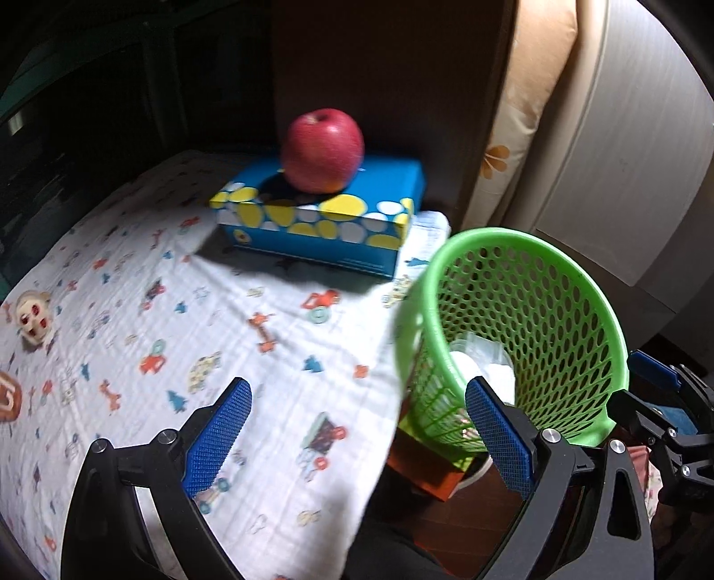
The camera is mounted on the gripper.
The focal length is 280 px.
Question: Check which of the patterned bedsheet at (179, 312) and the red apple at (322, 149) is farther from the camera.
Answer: The patterned bedsheet

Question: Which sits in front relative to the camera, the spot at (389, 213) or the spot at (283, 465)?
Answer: The spot at (283, 465)

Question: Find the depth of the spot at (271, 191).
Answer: Approximately 272 mm

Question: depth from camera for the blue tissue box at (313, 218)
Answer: Approximately 254 mm

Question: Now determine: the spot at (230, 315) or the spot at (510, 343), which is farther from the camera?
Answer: The spot at (510, 343)

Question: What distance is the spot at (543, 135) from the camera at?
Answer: Approximately 485 mm

